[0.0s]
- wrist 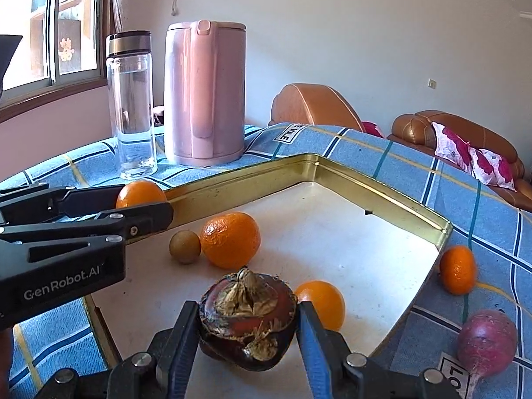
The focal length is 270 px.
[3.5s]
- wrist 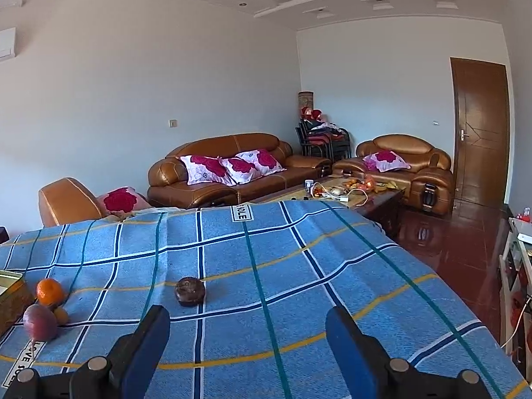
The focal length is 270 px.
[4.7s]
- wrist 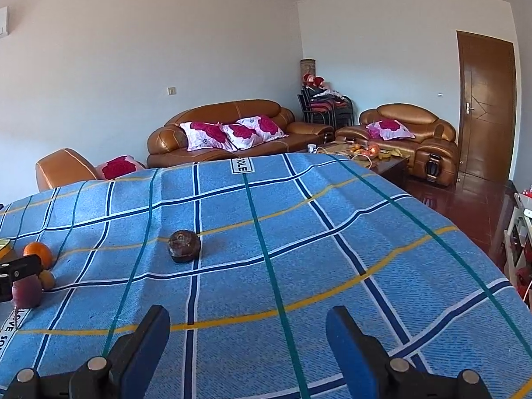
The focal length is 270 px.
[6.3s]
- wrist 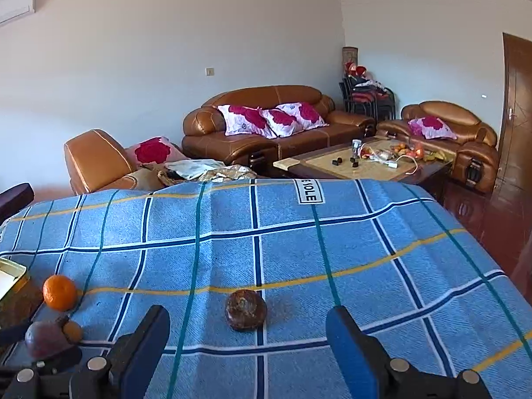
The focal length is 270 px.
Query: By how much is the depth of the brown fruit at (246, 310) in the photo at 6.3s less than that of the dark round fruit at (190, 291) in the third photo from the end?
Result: 88 mm
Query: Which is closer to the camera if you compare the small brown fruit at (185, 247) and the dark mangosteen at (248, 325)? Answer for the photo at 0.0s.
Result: The dark mangosteen
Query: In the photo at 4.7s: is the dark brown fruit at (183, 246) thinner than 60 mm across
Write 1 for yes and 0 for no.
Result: 1
